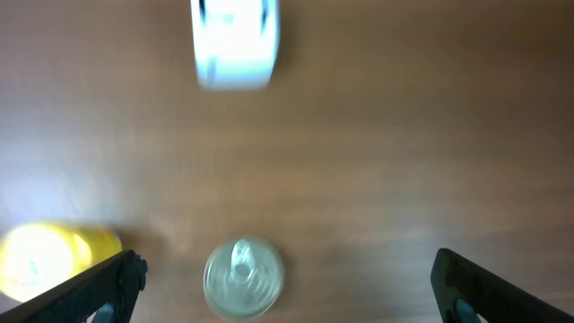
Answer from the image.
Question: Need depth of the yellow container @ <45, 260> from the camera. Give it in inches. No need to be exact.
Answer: ~8 in

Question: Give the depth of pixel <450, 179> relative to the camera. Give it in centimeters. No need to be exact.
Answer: ~39 cm

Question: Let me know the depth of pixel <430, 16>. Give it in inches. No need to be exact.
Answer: ~18 in

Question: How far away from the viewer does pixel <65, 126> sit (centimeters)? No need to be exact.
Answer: ~32 cm

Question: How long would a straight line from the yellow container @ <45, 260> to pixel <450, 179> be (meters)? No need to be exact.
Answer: ~0.43 m

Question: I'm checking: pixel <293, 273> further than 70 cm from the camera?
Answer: nope

